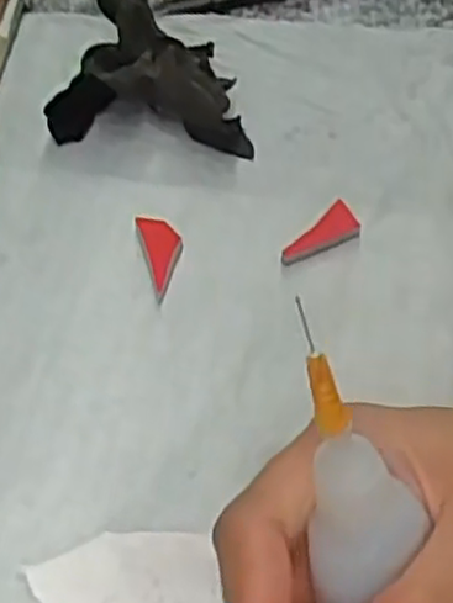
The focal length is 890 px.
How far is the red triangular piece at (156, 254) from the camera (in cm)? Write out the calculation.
Edges: (138, 216), (162, 301)
Real size ≈ 3.4 cm
Size in pixels = √((162 − 138)² + (301 − 216)²) = 88 px
Depth = focal length × real size ÷ size in pixels = 890 × 3.4 ÷ 88 = 34.4 cm
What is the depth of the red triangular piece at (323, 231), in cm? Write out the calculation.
Edges: (284, 265), (348, 206)
Real size ≈ 3.4 cm
Size in pixels = √((348 − 284)² + (265 − 206)²) = 87 px
Depth = focal length × real size ÷ size in pixels = 890 × 3.4 ÷ 87 = 34.8 cm
